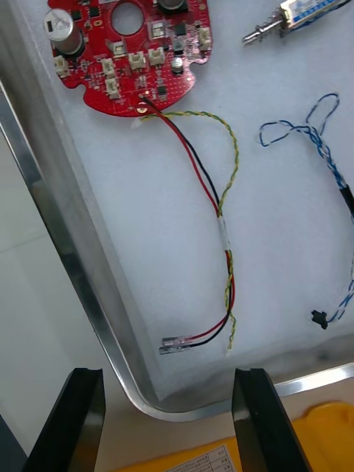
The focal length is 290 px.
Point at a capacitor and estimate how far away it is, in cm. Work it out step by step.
Position in the image: (58, 26)
Edge pixels: (50, 40), (75, 23)
Apparent span = sqrt((75 - 50)**2 + (40 - 23)**2) = 30 px
Real span ~ 1.6 cm
Distance = focal length * real span / apparent span = 290 * 1.6 / 30 = 15.5 cm
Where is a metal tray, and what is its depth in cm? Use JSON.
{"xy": [40, 141], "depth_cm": 17.2}
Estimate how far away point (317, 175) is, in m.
0.192
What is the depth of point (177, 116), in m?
0.182
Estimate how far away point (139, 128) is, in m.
0.185
